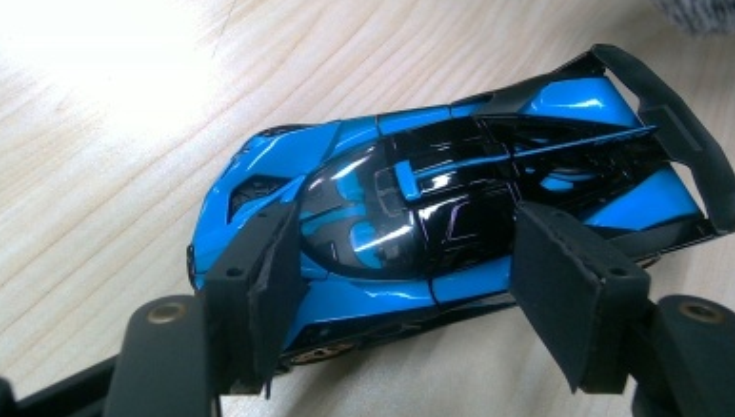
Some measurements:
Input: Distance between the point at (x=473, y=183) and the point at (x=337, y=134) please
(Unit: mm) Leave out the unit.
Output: 37
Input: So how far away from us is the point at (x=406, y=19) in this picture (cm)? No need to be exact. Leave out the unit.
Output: 19
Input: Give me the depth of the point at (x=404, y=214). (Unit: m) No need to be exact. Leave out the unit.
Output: 0.09
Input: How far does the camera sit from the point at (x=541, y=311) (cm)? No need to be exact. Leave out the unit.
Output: 8
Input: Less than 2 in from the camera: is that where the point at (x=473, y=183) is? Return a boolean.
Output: false
